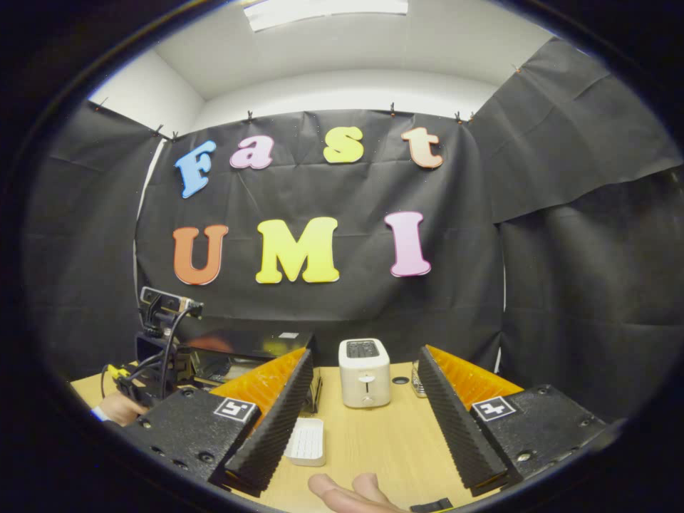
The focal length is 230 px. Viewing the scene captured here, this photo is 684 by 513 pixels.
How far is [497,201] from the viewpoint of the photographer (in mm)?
854

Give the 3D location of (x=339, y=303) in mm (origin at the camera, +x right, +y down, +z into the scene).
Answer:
(-11, 211, 896)

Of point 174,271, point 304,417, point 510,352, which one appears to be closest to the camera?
point 304,417

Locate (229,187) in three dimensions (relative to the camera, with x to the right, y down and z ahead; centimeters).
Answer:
(-54.9, -37.5, 95.9)

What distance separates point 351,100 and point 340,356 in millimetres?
1455

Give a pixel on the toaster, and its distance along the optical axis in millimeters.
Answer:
(363, 363), 485 millimeters

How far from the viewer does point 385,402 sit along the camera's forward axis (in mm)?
470

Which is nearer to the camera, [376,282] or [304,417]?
[304,417]

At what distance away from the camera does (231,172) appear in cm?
96.7

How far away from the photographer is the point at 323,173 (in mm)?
982

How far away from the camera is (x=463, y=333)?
83.7 centimetres

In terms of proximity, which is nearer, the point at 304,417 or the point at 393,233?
the point at 304,417

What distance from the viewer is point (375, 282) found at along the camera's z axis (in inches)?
35.38

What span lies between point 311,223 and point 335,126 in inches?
24.32

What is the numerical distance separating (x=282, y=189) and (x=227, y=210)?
280mm

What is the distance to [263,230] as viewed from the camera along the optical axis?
960 mm

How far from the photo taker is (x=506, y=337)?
0.765 m

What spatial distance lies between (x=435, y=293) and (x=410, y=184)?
1.826 ft
